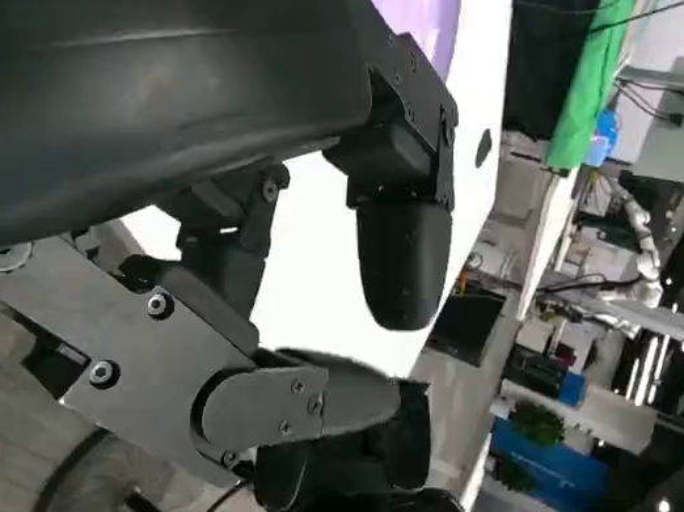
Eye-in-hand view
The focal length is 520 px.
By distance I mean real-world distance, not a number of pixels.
The straight-line distance between the point at <675, 108> and the point at <678, 245> is 3.85 m.
distance from the point at <682, 265> to the point at <625, 134> is roughly 3.14 m
The distance between the lens and the point at <682, 265> is 4.49 m.
In camera coordinates, the point at <678, 245> has a depth of 4.54 m.
Relative to the camera, the point at <625, 134> sits at a depth of 2.09 m.
The direct distance between the point at <582, 30> and the point at <520, 28> works out to 0.11 m.
